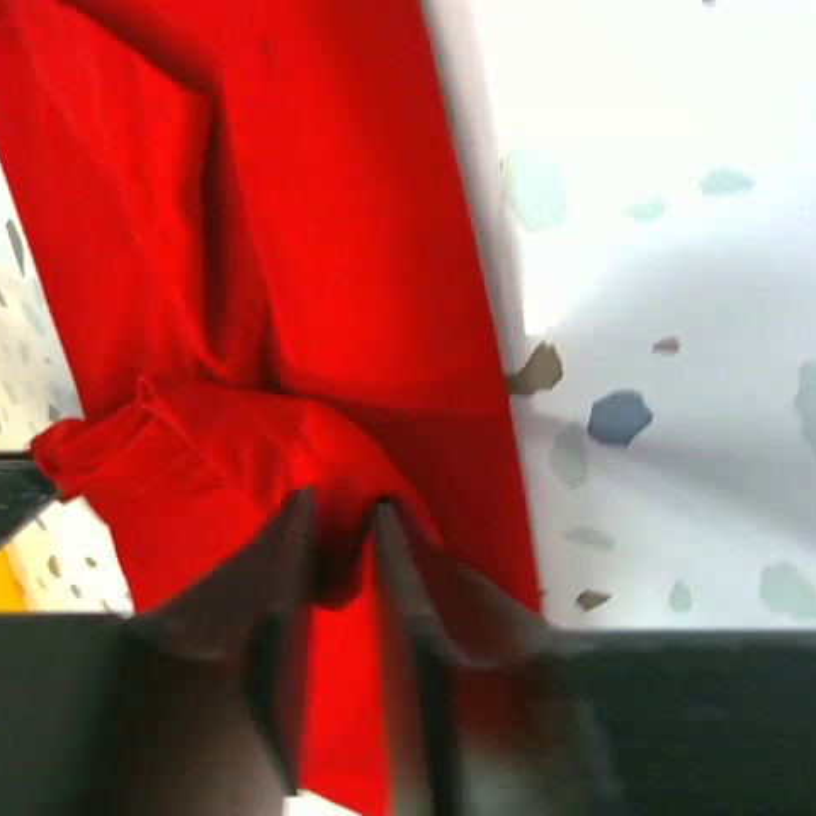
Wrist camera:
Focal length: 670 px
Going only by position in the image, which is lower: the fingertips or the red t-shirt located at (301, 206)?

The fingertips

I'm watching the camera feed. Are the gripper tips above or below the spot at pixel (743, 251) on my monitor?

Below

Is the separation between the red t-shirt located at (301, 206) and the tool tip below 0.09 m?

Yes

